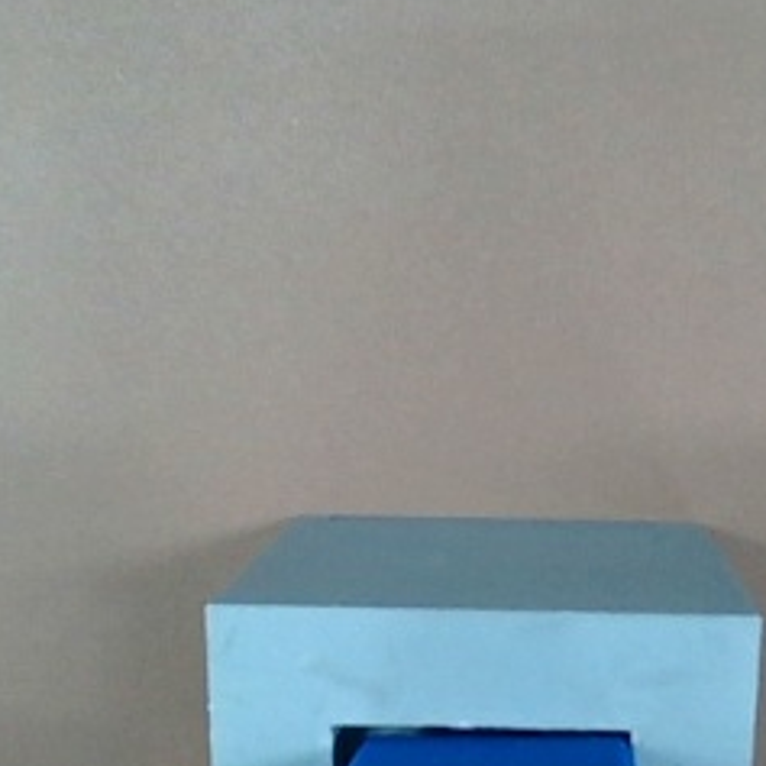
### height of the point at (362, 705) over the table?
Its height is 8 centimetres.

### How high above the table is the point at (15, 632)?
It's 0 centimetres up.

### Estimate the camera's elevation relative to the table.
It's 27 centimetres up.

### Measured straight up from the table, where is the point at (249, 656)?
Its height is 8 centimetres.

